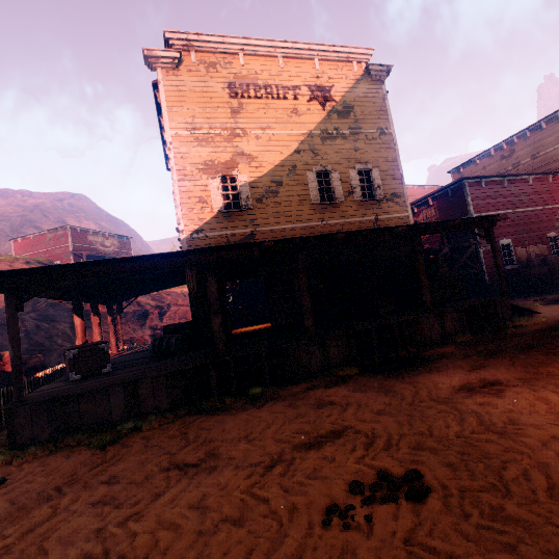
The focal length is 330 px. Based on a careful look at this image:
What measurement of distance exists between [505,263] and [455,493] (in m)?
19.8

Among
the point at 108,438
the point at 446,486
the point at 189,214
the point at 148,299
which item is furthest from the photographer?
the point at 148,299

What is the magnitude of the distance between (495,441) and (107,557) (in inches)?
175

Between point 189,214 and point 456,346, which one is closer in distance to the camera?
point 456,346

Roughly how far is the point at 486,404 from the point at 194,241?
10.2m

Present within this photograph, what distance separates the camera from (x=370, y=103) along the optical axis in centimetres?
1491

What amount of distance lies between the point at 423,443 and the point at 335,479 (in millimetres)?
1334

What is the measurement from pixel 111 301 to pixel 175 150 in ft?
27.7

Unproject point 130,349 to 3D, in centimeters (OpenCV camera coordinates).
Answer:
(-745, 346, 1734)

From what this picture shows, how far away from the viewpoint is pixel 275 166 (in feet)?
44.1

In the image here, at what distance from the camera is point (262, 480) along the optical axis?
4.26 metres

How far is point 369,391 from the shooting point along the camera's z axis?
6.77 m

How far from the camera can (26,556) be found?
3753 mm

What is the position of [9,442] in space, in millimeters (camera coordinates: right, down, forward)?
(-5480, 3289, 7256)

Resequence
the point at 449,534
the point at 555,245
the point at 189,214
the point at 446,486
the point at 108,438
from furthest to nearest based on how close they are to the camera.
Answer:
the point at 555,245 > the point at 189,214 > the point at 108,438 > the point at 446,486 > the point at 449,534

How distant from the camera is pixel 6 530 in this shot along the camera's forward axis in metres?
4.29

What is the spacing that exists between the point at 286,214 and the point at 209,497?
10663mm

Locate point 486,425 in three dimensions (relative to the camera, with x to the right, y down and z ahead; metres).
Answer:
(2.86, 1.99, 4.49)

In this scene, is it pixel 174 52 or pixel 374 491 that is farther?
pixel 174 52

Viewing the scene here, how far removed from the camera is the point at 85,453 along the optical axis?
6456mm

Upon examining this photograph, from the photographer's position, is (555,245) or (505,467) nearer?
(505,467)

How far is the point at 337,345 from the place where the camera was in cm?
921

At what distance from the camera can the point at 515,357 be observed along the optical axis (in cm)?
718
